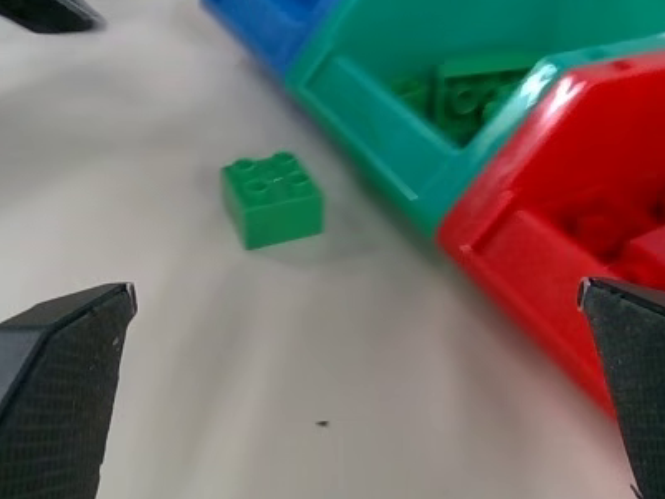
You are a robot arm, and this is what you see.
camera-to-pixel column 22, row 75 distance ... 14 in.
farther item, pixel column 73, row 363 vs pixel column 443, row 332 ... Pixel column 443, row 332.
distance camera to pixel column 307, row 345 ... 9 in.
farther one between pixel column 402, row 70 and pixel column 272, row 221 ... Pixel column 402, row 70.
pixel column 375, row 358 depth ... 8 in.
